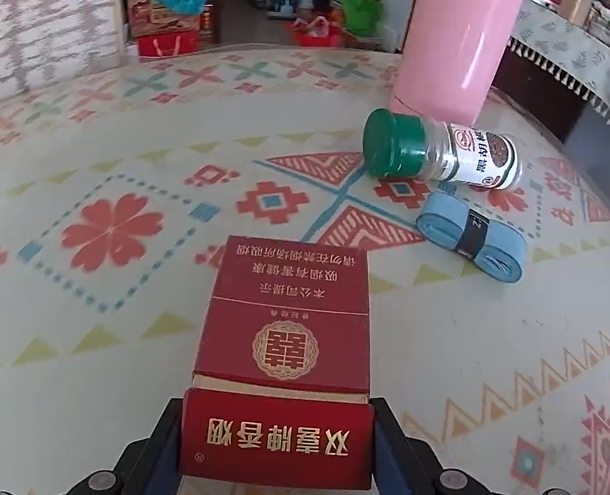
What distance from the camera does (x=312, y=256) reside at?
14.0 centimetres

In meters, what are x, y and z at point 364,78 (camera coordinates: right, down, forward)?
(0.057, -0.163, 0.331)

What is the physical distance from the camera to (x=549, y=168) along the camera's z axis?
286mm

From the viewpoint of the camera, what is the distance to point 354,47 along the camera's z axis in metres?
2.30

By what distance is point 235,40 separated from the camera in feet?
8.11

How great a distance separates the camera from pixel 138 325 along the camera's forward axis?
142 mm

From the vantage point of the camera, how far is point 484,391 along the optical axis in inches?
5.54

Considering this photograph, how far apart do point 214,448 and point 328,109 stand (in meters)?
0.25

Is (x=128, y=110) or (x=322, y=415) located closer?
(x=322, y=415)

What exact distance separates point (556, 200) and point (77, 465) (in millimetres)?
344

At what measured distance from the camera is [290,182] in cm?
21.1

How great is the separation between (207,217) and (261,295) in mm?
76

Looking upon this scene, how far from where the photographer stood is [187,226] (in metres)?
0.18

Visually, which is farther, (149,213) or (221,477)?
(149,213)

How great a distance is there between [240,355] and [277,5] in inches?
146.80

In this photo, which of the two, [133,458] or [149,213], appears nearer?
[133,458]

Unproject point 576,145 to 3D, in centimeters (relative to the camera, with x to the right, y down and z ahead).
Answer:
(120.9, -51.3, 132.9)
